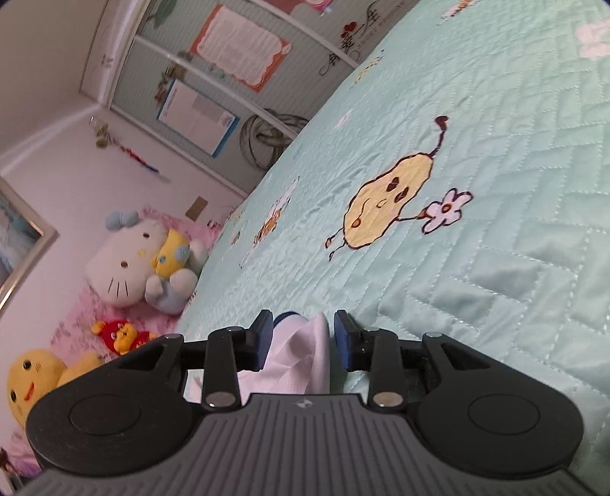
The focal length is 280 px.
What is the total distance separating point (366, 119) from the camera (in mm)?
340

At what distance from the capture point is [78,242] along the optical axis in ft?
4.176

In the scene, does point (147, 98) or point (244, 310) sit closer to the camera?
point (244, 310)

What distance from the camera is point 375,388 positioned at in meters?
0.062

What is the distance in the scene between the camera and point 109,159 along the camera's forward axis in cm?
165.9

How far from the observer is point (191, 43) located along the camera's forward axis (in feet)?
4.891

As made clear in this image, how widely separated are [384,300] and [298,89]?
1901 mm

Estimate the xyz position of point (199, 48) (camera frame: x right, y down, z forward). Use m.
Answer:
(-0.755, -1.403, 1.516)

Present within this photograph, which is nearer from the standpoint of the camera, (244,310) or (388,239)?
(388,239)

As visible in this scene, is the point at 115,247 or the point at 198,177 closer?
the point at 115,247

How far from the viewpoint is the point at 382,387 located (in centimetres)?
6.2

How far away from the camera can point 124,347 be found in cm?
93.9

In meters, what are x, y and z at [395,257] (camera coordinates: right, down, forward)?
(0.048, 0.004, 0.151)

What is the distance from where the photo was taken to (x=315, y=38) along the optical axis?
4.623 ft

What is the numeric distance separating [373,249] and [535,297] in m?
0.111

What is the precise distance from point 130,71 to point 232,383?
8.383 feet

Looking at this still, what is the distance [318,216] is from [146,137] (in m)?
2.352

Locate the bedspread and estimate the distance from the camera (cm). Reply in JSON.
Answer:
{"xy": [495, 191], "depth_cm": 10.9}
